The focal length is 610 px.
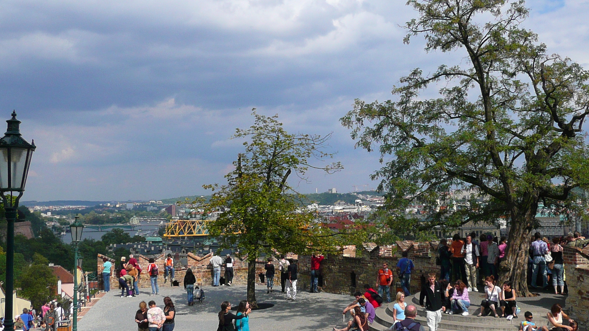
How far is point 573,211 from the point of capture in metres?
17.7

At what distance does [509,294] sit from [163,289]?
56.7 feet

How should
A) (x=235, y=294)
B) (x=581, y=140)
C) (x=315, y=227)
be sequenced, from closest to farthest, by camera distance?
(x=581, y=140), (x=315, y=227), (x=235, y=294)

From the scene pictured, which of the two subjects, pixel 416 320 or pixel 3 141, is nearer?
pixel 3 141

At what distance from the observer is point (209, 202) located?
68.2ft

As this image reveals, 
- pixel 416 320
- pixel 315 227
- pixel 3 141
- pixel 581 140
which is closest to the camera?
pixel 3 141

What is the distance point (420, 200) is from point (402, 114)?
282cm

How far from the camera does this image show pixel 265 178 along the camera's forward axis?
21.4m

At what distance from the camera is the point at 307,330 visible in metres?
17.1

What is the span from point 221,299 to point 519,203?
12.2m

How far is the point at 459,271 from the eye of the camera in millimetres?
17596

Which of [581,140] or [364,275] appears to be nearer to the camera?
[581,140]

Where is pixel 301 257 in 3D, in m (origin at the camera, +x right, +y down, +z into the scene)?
(0.34, 3.99, 26.89)

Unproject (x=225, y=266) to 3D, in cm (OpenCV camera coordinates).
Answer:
(-310, 454, 2801)

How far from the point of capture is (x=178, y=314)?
20.8 meters

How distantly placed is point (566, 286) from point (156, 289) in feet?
52.6

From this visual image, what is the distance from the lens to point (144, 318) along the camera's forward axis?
14303mm

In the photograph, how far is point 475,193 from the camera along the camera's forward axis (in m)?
19.7

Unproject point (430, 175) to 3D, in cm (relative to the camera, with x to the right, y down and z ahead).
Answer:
(398, 29, 1786)

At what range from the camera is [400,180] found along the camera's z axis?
57.9 ft

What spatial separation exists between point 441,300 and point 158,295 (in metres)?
13.5

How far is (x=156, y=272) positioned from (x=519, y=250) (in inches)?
584

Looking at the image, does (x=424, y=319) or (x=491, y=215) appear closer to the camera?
(x=424, y=319)
